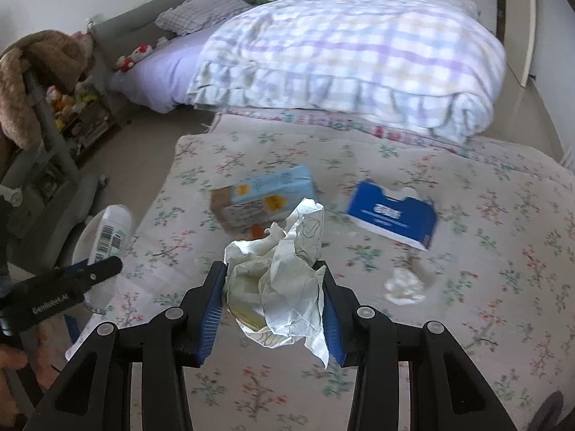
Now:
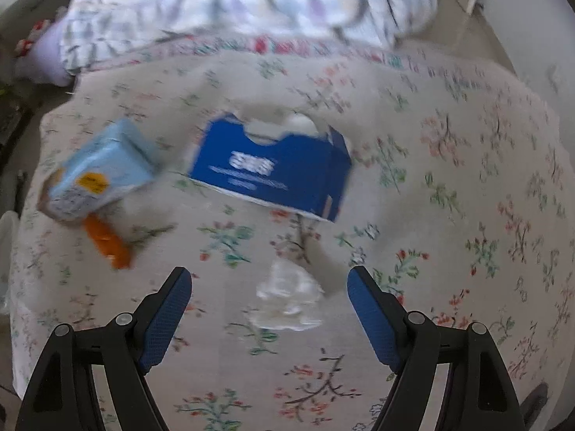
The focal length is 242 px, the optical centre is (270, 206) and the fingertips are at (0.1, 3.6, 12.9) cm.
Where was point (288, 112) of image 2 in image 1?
[400, 183]
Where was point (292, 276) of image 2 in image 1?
[407, 275]
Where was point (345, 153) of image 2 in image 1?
[434, 212]
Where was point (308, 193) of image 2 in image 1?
[418, 231]
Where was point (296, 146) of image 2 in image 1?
[412, 205]
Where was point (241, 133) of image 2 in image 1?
[380, 193]
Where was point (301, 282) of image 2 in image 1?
[412, 279]
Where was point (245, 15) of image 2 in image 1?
[374, 109]
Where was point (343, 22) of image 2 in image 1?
[436, 124]
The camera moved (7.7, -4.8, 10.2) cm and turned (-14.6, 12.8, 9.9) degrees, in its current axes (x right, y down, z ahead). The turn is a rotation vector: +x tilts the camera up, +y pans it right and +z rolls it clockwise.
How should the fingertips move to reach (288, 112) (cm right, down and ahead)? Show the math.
Match in image 1: (400, 183)
Lens distortion: too large to triangulate
Estimated depth ≈ 19.2 cm
Right of the camera ≈ 1.5 cm
Down from the camera ≈ -7.9 cm
From the fingertips = (right, down, depth) - fingertips = (1.5, -7.9, 19.2) - (0.1, 3.6, 12.9) = (1.4, -11.5, 6.3) cm
Is that point where the fingertips would close? no
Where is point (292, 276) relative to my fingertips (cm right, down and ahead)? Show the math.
Match in image 1: (407, 275)
Lens distortion: too large to triangulate
Estimated depth ≈ 13.5 cm
Right of the camera = (x - centre x) · depth / focal length = (292 - 270) · 13.5 / 242 = 1.2 cm
Down from the camera = (y - centre y) · depth / focal length = (276 - 206) · 13.5 / 242 = 3.9 cm
From the fingertips = (right, down, depth) - fingertips = (1.2, 3.9, 13.5) - (0.1, 3.6, 12.9) = (1.1, 0.3, 0.6) cm
Is that point where the fingertips would close? yes
